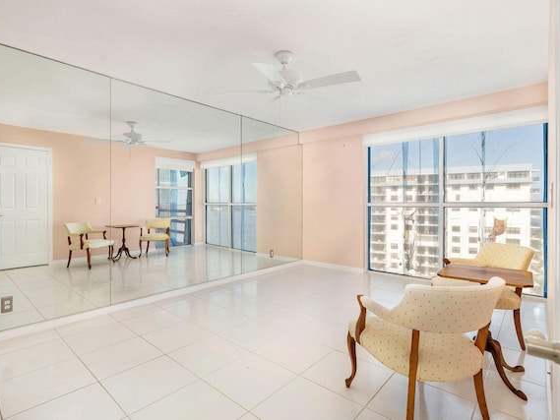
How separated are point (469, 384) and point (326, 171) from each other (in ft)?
13.5

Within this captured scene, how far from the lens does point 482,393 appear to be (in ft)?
5.65

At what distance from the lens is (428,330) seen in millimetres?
1539

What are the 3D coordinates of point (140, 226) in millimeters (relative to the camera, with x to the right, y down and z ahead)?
(-1735, 208, 3578)

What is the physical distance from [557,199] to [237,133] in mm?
4360

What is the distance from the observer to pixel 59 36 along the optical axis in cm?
256

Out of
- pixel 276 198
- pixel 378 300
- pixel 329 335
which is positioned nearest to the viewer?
pixel 329 335

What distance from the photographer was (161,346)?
258cm

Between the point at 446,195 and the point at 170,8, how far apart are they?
169 inches

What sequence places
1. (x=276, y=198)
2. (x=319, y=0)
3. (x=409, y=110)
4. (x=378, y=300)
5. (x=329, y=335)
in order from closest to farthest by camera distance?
(x=319, y=0) < (x=329, y=335) < (x=378, y=300) < (x=409, y=110) < (x=276, y=198)

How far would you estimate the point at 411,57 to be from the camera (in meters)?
3.04

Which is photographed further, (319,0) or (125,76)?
(125,76)

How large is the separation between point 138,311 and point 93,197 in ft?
4.65

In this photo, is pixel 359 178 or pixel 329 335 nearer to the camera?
pixel 329 335

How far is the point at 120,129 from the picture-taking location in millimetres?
3410

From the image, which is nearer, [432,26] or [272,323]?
[432,26]

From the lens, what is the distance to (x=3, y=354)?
2.41 metres

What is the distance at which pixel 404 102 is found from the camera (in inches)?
170

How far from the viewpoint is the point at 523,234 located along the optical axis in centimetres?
401

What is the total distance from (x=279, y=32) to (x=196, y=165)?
221 cm

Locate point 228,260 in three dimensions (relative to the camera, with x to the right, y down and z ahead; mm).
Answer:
(-846, 824, 4776)

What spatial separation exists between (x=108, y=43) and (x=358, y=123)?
3.89 meters

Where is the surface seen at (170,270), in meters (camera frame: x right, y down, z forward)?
(-1.49, 0.83, 3.94)
